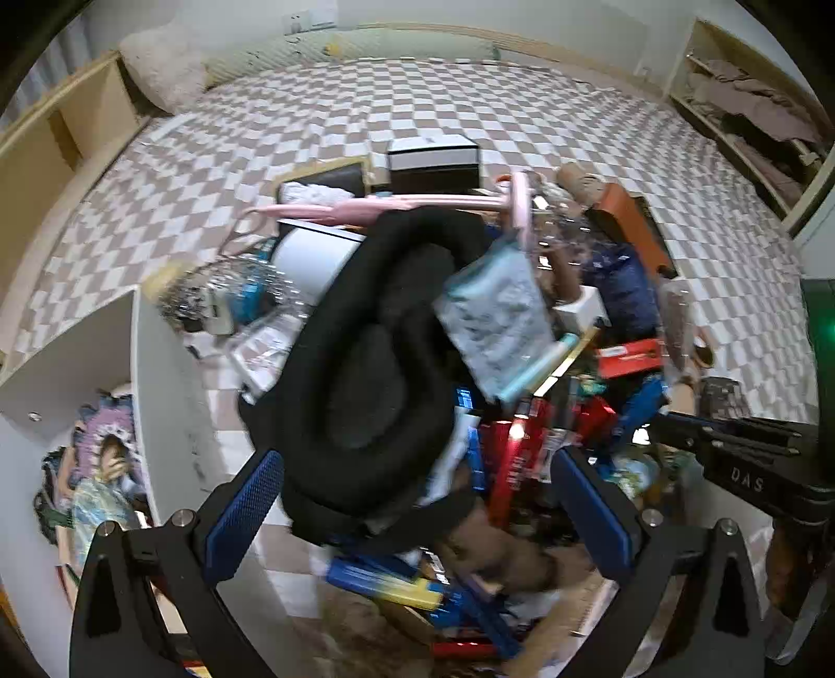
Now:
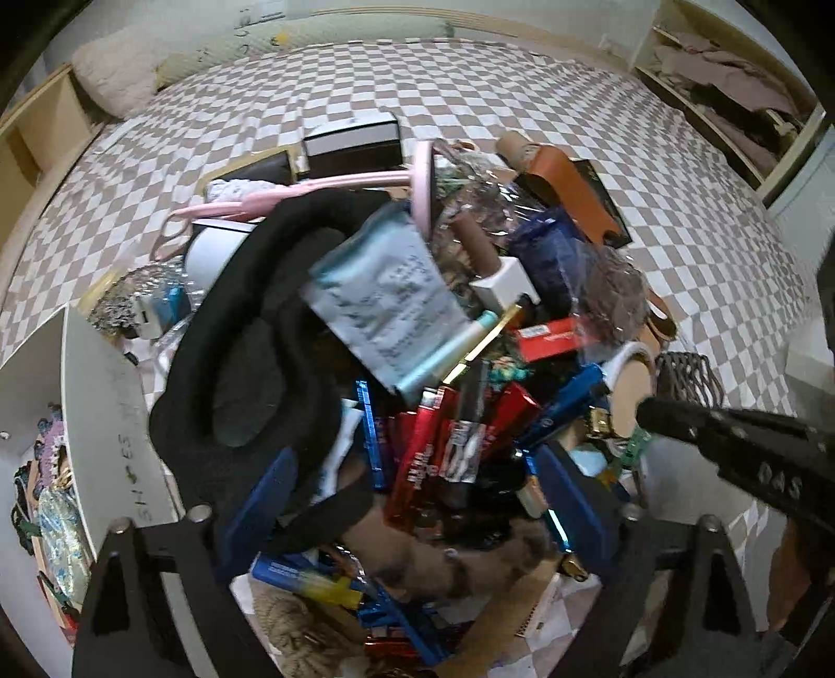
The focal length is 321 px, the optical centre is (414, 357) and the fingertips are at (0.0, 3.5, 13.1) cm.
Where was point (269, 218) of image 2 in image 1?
[373, 228]
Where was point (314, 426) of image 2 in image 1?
[439, 430]
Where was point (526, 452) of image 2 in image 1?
[597, 460]
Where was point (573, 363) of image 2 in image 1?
[637, 381]
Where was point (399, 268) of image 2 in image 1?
[512, 290]
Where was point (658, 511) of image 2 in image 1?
[694, 520]
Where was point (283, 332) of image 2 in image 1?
[410, 339]
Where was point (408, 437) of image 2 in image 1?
[504, 443]
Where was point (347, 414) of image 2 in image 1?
[461, 420]
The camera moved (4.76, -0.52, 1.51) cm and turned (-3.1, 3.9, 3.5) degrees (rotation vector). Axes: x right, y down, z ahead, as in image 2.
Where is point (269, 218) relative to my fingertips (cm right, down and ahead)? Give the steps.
In image 1: (373, 228)
Lens distortion: too large to triangulate
Depth ≈ 16.4 cm
Right of the camera ≈ -8.6 cm
Down from the camera ≈ -8.2 cm
Offset = (right, down, depth) - fingertips = (-8.6, -8.2, 16.4) - (0.0, 3.5, 13.1) = (-8.6, -11.7, 3.3) cm
Between the fingers? no
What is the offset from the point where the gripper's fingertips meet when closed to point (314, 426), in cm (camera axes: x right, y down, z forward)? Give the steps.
In image 1: (439, 430)
Lens distortion: small
With the camera's turn undone = (439, 430) rotated by (3.1, -3.9, -3.5) degrees = (421, 411)
Parallax in x = 421 - 314 = 107 px
Pixels from centre = 421 - 414 = 7 px
Depth = (focal length × move right - pixels from centre × move ahead) / parallax = (321 × 4.76 - 7 × 1.51) / 107 = (1527.96 - 10.57) / 107 = 1517.39 / 107 = 14.2 cm
Right of the camera ≈ -4.6 cm
Down from the camera ≈ 3.2 cm
Offset = (right, down, depth) - fingertips = (-4.6, 3.2, 14.2) - (0.0, 3.5, 13.1) = (-4.6, -0.3, 1.1) cm
Between the fingers? maybe
